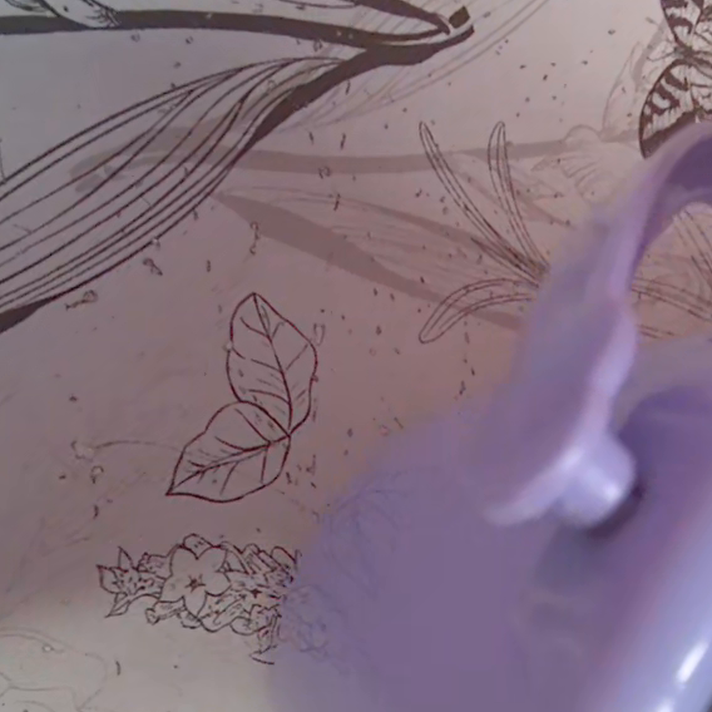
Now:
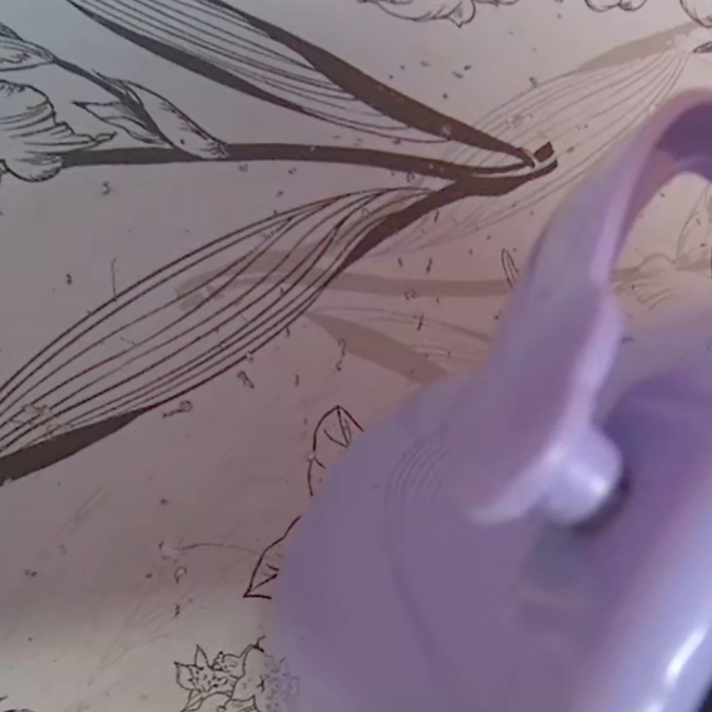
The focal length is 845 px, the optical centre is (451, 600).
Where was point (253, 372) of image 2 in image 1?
[160, 259]
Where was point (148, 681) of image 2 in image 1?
[70, 586]
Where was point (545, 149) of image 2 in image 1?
[461, 14]
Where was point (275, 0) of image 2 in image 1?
out of view
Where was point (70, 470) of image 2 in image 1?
out of view
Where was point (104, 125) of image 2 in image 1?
out of view
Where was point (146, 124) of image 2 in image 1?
out of view
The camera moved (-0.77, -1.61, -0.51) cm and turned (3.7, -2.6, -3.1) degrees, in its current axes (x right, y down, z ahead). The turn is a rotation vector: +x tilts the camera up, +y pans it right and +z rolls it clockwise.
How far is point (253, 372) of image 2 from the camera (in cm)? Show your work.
Match in image 1: (160, 259)
Lens distortion: small, but non-square pixels can throw off triangulation
Estimated depth: about 27.1 cm
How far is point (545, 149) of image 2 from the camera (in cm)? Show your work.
Match in image 1: (461, 14)
Lens distortion: small, but non-square pixels can throw off triangulation
Estimated depth: about 31.7 cm
